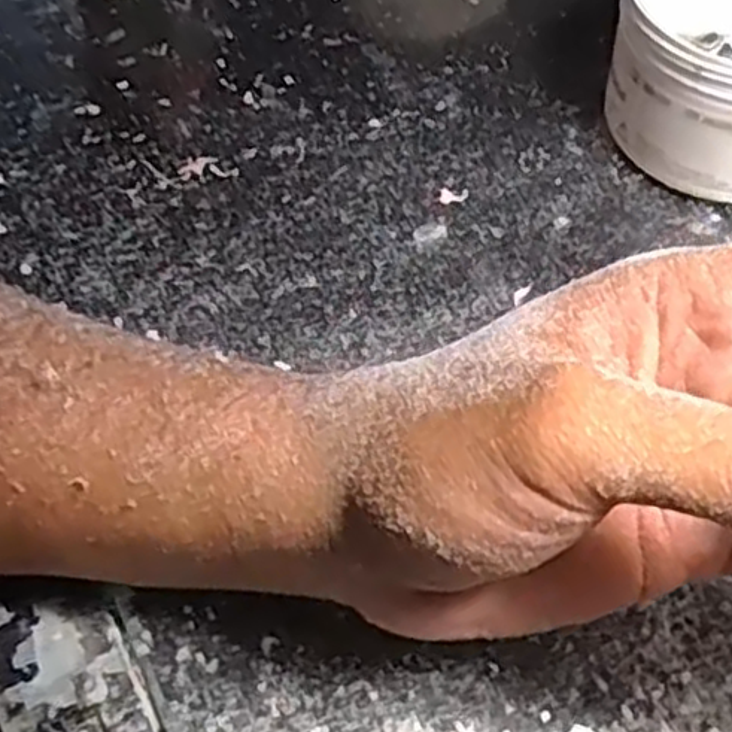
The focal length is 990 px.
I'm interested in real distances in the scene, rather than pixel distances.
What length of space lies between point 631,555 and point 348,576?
0.206 feet

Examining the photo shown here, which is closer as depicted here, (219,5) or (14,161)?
(14,161)

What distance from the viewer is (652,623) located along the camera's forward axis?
255mm

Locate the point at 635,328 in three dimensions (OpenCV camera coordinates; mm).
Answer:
(55, -8, 197)

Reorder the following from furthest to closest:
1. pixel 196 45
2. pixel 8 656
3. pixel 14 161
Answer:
pixel 196 45
pixel 14 161
pixel 8 656

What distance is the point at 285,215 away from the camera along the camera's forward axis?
1.132 feet

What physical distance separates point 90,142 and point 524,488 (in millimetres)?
258

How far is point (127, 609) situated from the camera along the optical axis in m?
0.27

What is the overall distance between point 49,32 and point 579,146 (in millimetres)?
226

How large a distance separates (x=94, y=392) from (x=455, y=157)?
179mm

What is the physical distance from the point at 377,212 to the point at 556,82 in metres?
0.10

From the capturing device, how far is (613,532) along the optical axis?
0.22 m

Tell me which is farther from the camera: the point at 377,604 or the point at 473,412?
the point at 377,604

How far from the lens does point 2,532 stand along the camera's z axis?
236mm

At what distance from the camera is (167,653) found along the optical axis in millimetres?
263

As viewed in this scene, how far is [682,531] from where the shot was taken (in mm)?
218

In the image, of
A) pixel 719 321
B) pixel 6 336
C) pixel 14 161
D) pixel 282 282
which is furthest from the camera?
pixel 14 161

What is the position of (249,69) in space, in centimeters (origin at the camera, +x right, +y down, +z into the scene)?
(-4.6, -11.8, 39.0)

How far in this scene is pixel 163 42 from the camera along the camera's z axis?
402 mm

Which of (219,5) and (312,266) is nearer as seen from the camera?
(312,266)

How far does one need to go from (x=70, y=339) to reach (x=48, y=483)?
0.03 metres

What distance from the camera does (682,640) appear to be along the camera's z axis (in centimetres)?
25.3

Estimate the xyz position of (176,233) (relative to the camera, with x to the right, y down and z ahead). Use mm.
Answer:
(-65, -46, 344)
